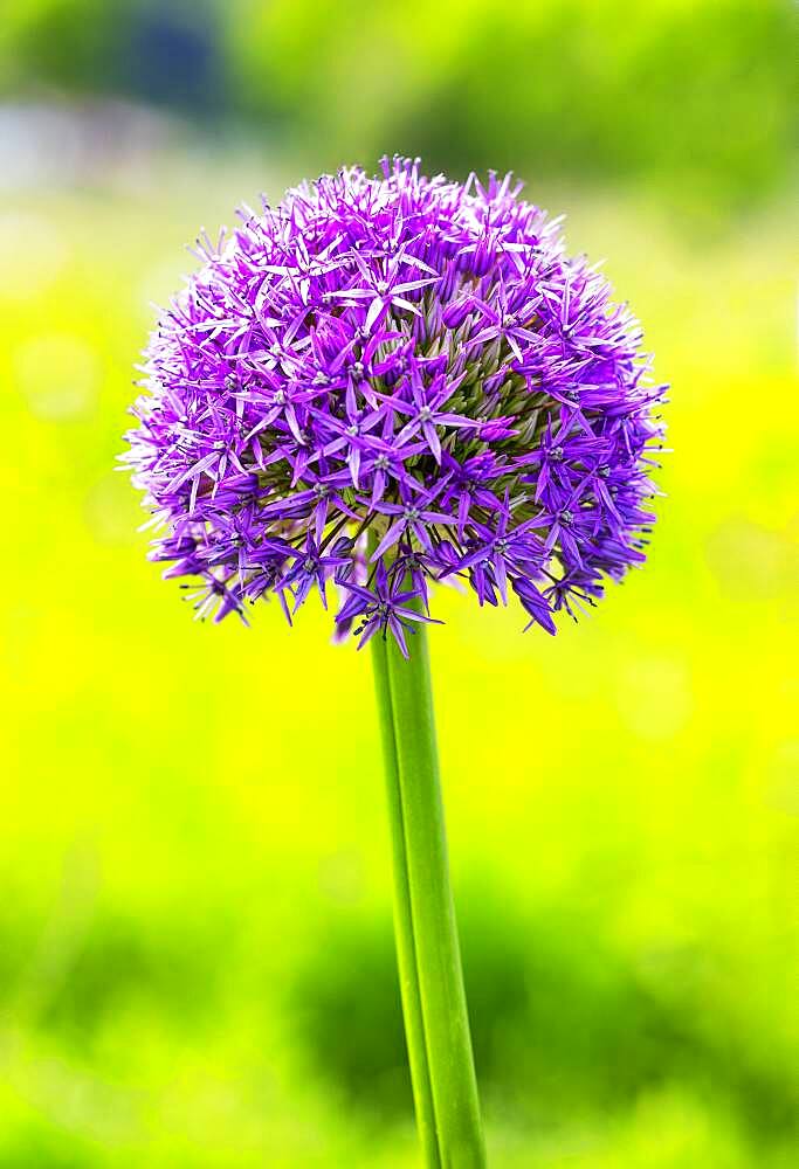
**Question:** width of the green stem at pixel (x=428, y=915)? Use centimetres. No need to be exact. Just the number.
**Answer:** 1

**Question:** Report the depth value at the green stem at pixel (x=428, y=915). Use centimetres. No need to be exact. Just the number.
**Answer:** 30

